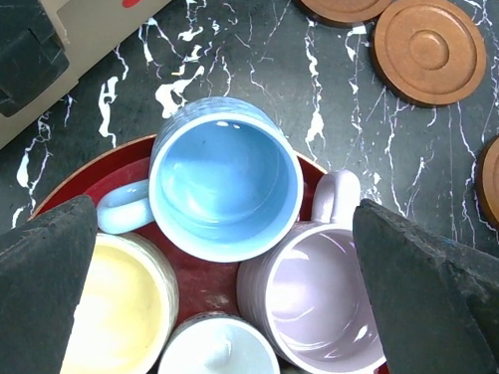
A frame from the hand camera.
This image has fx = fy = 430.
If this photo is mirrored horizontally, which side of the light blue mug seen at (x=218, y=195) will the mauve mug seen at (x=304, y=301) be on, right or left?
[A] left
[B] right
A
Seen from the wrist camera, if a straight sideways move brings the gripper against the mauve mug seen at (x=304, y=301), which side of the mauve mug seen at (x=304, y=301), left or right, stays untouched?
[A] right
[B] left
A
